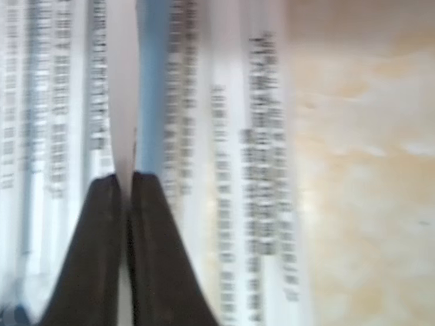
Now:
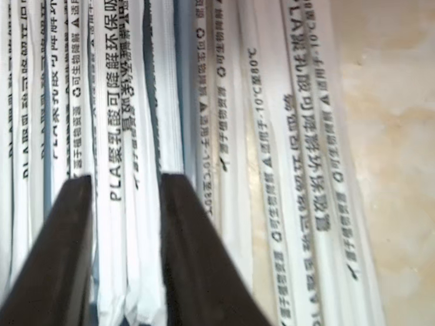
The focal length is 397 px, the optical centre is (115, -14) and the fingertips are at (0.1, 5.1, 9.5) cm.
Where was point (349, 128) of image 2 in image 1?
[297, 164]
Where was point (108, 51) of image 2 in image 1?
[92, 75]
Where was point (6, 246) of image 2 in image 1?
out of view
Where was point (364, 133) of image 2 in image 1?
[310, 169]
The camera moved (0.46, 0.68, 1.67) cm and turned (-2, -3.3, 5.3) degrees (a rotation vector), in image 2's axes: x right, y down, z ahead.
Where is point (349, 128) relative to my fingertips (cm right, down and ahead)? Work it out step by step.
Same point in image 1: (297, 164)
Lens distortion: small, but non-square pixels can throw off triangulation
Estimated depth ≈ 15.8 cm
Right of the camera ≈ 9.3 cm
Down from the camera ≈ 5.3 cm
Offset = (right, down, depth) - fingertips = (9.3, 5.3, 15.8) - (0.1, 5.1, 9.5) = (9.2, 0.2, 6.3) cm
Would closing now pinch that exact spot? no
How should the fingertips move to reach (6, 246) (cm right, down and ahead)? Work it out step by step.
Same point in image 1: out of view, so can't triangulate
Estimated depth ≈ 18.5 cm
Right of the camera ≈ -5.1 cm
Down from the camera ≈ 11.3 cm
Offset = (right, down, depth) - fingertips = (-5.1, 11.3, 18.5) - (0.1, 5.1, 9.5) = (-5.2, 6.2, 9.0) cm
Would closing now pinch that exact spot? no
